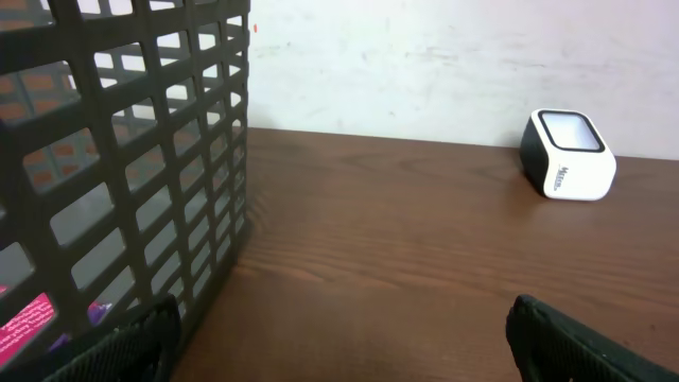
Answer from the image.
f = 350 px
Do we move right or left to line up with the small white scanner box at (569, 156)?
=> Right.
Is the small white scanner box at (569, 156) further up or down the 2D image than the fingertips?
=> Up.
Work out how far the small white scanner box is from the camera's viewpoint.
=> Roughly 42.7 centimetres.
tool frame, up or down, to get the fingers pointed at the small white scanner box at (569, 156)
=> Down.
